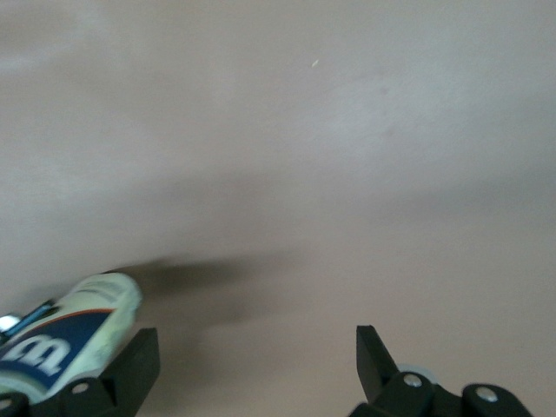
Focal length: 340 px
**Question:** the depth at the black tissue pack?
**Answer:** This image doesn't seem to have a black tissue pack in it.

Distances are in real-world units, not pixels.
**Question:** The spot at (134, 67) is how far from the spot at (287, 105)?
**Answer:** They're about 17.2 cm apart.

**Question:** If I'm looking through this camera, how far away is the can?
**Answer:** Somewhere near 25.1 cm.

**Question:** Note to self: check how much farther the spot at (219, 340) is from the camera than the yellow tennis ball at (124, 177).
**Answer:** I can't spot any yellow tennis ball.

**Question:** For this image, determine the depth of the spot at (448, 369).
**Answer:** About 43.4 cm.

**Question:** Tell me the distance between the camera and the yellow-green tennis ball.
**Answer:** The camera can't see the yellow-green tennis ball from here.

